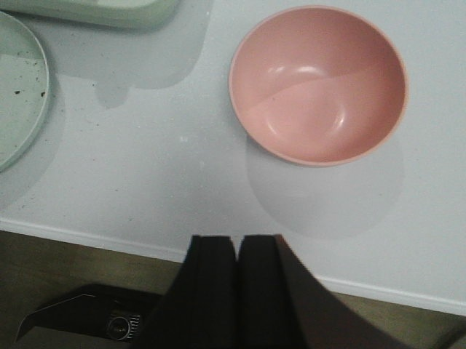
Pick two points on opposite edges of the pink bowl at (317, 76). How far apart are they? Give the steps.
Physical size ≈ 13.4 cm
Opposite edges: (229, 86), (406, 86)
Size in pixels = 406 - 229 = 177 px
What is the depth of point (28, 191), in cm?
32.1
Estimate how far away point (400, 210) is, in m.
0.31
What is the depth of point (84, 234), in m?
0.31
